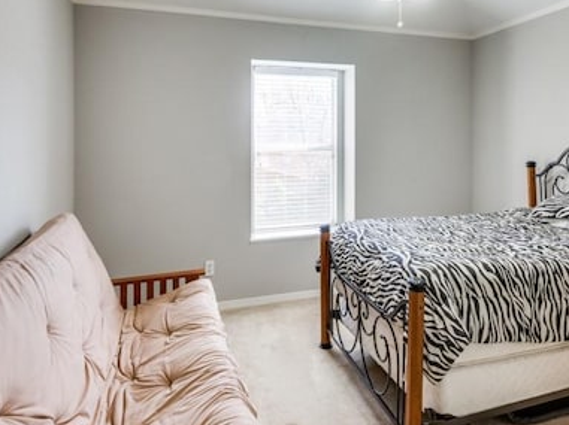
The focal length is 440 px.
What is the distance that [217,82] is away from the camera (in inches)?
140

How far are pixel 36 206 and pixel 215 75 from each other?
1.67m

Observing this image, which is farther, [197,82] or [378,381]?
[197,82]

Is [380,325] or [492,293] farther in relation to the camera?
[380,325]

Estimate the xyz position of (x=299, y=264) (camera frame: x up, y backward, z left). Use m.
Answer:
(-0.44, -3.93, -0.15)

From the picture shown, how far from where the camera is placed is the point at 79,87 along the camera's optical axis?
10.9ft

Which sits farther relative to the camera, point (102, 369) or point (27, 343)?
point (102, 369)

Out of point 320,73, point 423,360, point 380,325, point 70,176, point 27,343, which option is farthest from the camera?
point 320,73

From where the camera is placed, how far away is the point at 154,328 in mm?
2242

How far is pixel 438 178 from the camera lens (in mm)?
4163

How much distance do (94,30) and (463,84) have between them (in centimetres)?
324

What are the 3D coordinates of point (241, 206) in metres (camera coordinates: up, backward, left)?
(0.06, -3.74, 0.34)

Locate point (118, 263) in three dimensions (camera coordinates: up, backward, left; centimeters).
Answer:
(-37, -360, 124)

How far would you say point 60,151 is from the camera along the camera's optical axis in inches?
118

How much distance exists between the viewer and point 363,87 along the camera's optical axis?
3.85 metres

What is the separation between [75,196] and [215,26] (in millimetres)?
1668

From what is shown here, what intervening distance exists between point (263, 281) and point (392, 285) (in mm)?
1983

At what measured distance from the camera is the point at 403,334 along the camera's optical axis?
1935 millimetres

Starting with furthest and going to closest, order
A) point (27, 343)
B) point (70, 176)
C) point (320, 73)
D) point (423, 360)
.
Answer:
point (320, 73), point (70, 176), point (423, 360), point (27, 343)

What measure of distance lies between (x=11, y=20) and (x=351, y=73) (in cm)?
260

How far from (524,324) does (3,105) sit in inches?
94.4

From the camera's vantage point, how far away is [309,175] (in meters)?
4.05

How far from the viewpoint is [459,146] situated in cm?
418
